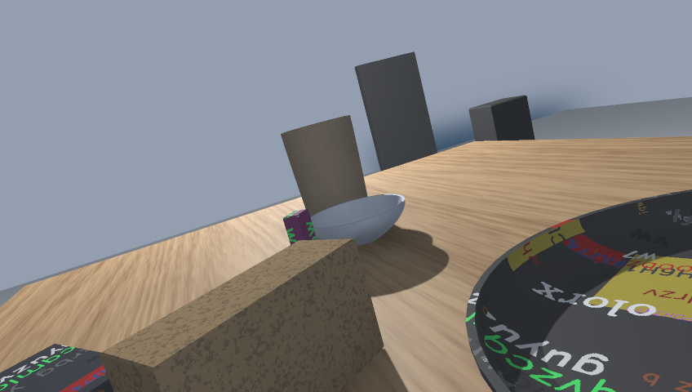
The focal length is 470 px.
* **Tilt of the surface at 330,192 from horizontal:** 87 deg
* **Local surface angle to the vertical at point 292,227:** 0 deg
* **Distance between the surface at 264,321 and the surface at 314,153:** 11.3 in
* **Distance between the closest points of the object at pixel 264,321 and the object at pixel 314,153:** 8.5 in
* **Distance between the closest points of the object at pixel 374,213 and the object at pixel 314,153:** 0.3 in
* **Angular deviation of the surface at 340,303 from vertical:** 0 deg
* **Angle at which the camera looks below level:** 11 deg
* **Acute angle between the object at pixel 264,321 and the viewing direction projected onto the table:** 40 deg
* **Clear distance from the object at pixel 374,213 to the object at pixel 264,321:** 4.9 in
